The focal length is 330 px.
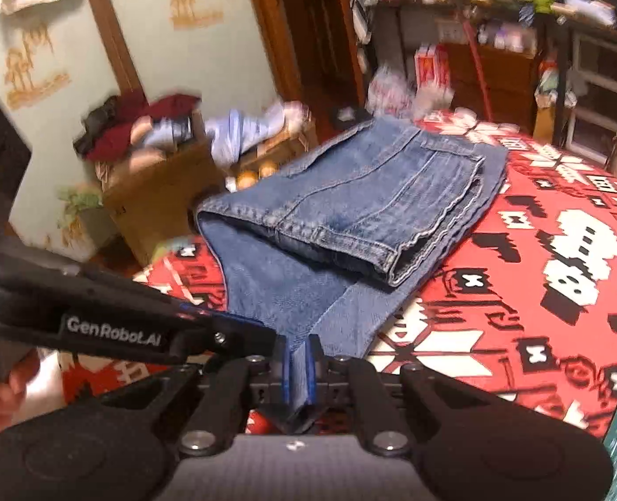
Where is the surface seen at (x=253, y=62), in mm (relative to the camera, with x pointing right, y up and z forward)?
(-272, 965, 1458)

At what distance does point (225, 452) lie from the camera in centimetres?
4.9

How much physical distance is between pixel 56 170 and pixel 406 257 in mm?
1445

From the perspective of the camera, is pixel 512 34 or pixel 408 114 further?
pixel 408 114

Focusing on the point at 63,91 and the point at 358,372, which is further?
the point at 63,91

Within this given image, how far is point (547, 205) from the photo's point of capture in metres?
0.258

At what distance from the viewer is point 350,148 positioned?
296mm

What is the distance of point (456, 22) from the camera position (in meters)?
1.206

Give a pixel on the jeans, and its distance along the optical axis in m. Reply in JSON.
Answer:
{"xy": [351, 204], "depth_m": 0.235}

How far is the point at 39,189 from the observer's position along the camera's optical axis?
101.7 cm

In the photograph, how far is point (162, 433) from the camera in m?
0.055

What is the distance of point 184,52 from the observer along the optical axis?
48.85 inches

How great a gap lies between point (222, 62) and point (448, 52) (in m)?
1.142

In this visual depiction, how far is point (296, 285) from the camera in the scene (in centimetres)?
20.4

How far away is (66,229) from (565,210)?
1.630 m

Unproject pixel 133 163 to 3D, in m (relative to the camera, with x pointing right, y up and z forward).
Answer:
(-0.607, 0.311, 1.002)

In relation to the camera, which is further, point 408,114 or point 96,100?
point 408,114

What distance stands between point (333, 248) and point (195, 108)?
3.802 feet
